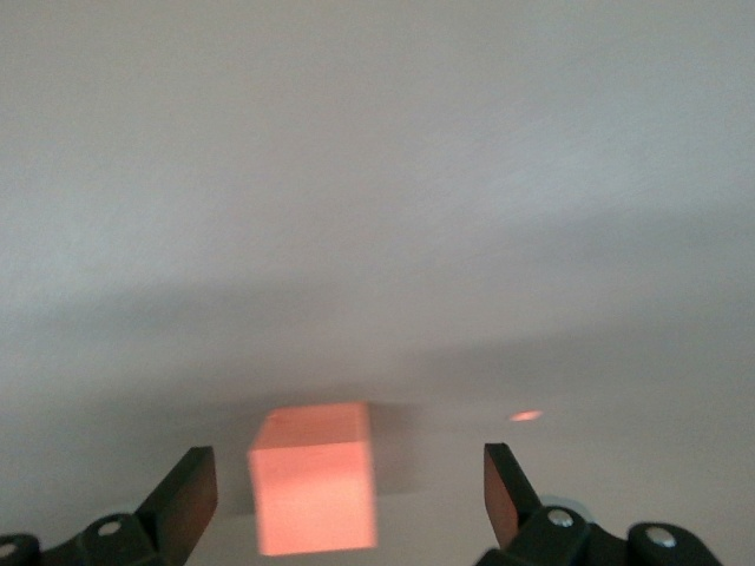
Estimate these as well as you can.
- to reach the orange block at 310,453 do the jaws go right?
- No.
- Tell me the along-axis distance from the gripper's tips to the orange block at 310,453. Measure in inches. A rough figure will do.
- Close to 3 inches.
